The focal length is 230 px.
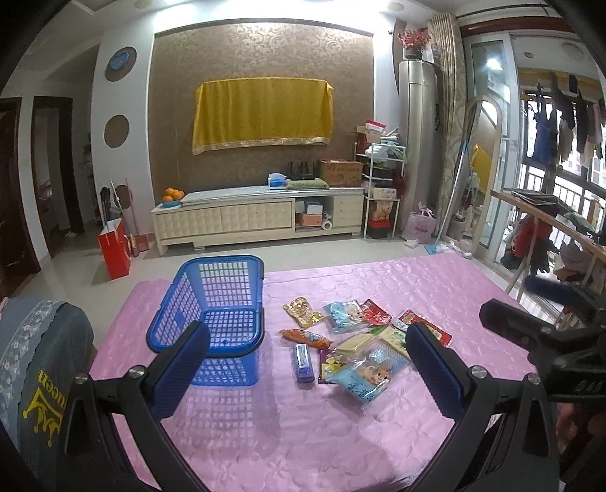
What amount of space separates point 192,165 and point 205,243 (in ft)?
2.35

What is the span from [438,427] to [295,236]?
1714 millimetres

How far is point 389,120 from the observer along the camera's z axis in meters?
1.90

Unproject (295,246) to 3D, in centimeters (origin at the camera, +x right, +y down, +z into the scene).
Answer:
(-9.1, -5.3, 182.6)

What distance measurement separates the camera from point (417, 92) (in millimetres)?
1499

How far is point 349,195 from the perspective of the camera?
1838 millimetres

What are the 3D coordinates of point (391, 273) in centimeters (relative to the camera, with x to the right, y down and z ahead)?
(26.0, 6.2, 68.0)

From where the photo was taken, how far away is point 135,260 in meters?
1.56

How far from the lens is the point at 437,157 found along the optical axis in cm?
179.2

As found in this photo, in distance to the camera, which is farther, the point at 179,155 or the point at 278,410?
the point at 179,155

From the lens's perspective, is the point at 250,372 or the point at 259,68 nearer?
the point at 250,372

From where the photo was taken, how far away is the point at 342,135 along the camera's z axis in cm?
192.7

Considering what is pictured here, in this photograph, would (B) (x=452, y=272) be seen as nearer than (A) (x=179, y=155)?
Yes

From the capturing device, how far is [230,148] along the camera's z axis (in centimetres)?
177.6

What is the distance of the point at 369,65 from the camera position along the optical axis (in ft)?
5.37

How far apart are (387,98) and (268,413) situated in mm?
2470

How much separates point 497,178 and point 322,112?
63.86 inches
